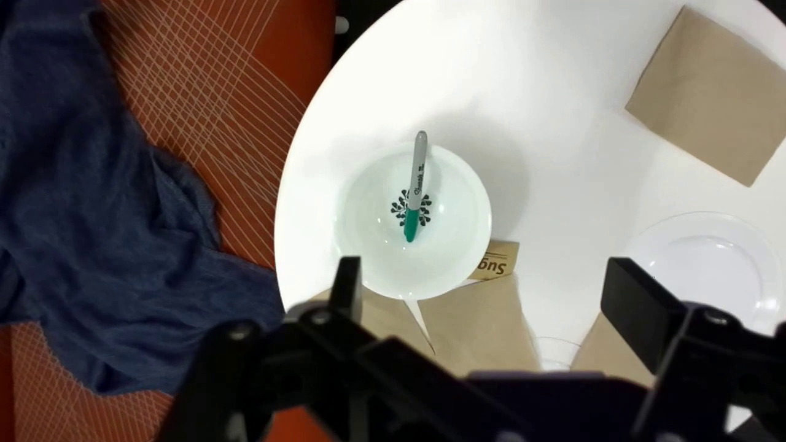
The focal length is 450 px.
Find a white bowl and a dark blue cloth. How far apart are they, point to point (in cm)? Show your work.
White bowl: at (413, 271), depth ≈ 44.9 cm
Dark blue cloth: at (118, 274), depth ≈ 71.4 cm
Gap across the image ≈ 45.8 cm
Depth gap = 71.4 − 44.9 = 26.5 cm
Straight-line distance = √(gap across the image² + depth gap²) = √(45.8² + 26.5²) = 52.9 cm
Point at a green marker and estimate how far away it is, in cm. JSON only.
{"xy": [421, 140], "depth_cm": 37.9}
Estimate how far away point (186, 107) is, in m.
0.717
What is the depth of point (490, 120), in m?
0.450
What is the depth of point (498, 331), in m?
0.497
